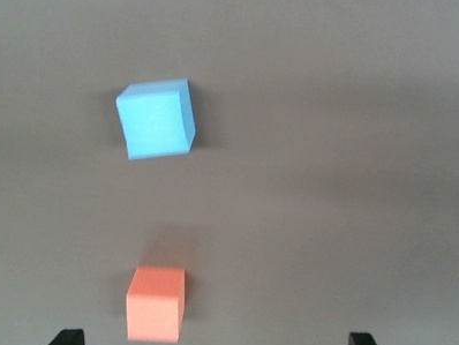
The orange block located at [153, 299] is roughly 2.6 inches across.
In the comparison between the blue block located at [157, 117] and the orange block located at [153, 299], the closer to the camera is the blue block.
